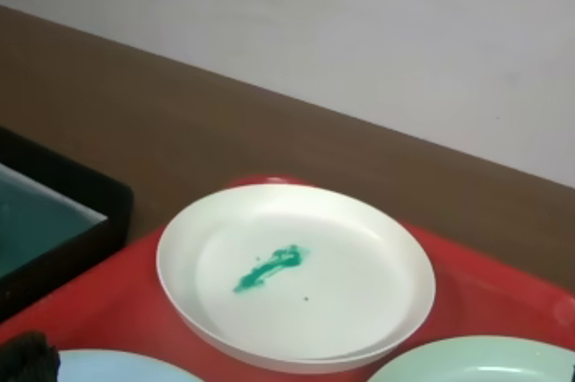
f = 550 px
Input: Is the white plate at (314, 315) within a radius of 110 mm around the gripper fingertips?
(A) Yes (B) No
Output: B
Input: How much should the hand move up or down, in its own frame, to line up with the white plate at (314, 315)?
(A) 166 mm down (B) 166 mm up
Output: A
